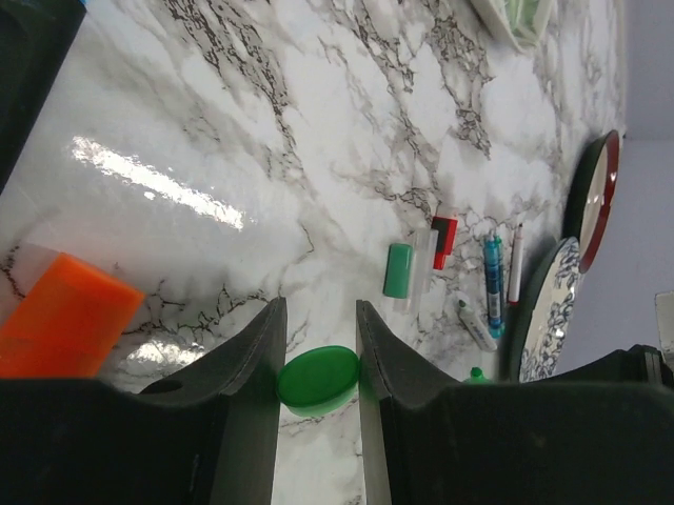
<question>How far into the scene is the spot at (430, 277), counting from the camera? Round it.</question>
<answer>Close to 26 centimetres.</answer>
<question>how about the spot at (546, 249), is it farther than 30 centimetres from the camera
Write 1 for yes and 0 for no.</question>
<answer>1</answer>
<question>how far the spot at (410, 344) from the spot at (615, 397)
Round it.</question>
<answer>My estimate is 25 centimetres.</answer>
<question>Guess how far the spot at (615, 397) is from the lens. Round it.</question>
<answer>I'd say 3 centimetres.</answer>
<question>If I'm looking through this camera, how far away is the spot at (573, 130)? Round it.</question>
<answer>48 centimetres or so.</answer>
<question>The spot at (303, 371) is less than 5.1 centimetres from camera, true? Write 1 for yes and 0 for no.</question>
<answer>0</answer>
